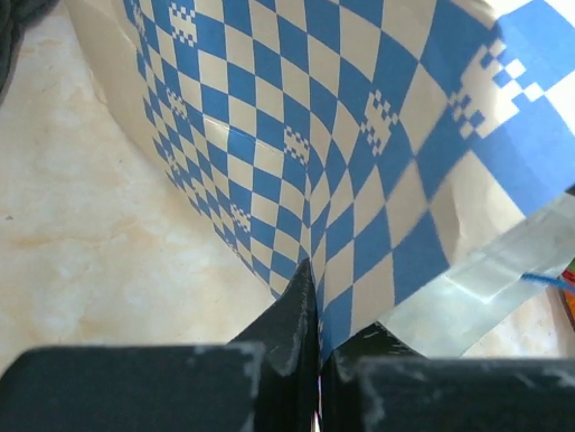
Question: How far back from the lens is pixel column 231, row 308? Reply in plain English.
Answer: Roughly 25.9 cm.

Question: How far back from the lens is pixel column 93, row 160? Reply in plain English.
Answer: Roughly 27.7 cm.

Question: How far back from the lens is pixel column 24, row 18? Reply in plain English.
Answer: Roughly 29.1 cm.

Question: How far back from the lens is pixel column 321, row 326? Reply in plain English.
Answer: Roughly 9.3 cm.

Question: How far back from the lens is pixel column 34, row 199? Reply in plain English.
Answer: Roughly 25.7 cm.

